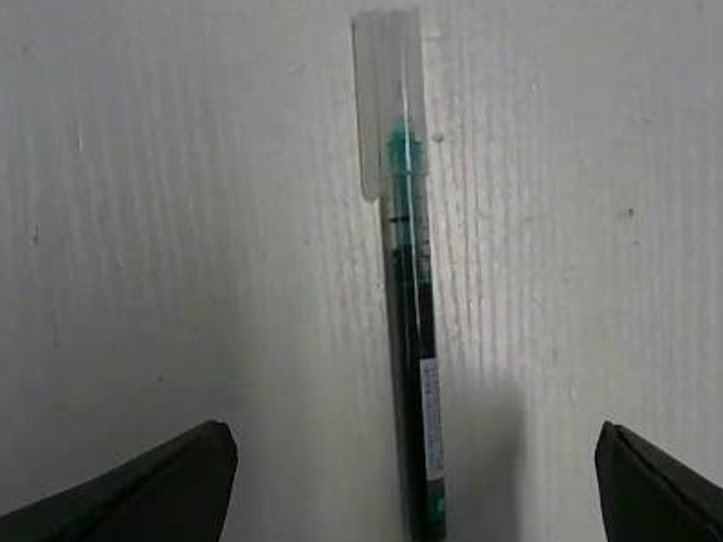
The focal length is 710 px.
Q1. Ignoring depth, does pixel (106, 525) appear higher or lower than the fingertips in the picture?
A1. Lower.

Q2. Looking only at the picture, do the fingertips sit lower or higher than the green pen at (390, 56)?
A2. Lower.

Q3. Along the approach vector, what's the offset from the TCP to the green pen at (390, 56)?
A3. 8 centimetres.

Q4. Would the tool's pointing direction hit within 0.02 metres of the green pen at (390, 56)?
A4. No.

